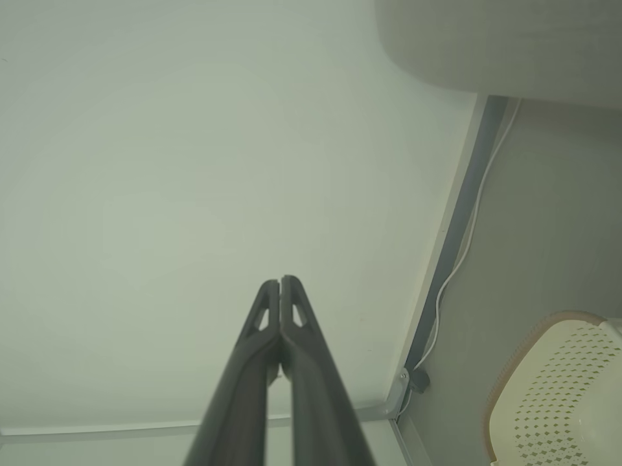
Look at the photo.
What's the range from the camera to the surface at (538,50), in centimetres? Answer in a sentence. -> The surface at (538,50) lies at roughly 20.7 centimeters from the camera.
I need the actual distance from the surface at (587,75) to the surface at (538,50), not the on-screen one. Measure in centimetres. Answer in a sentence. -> The distance from the surface at (587,75) to the surface at (538,50) is 3.2 centimeters.
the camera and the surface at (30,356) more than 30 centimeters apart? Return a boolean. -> true
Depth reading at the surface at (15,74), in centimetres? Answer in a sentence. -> The distance between the lens and the surface at (15,74) is 47.9 centimeters.
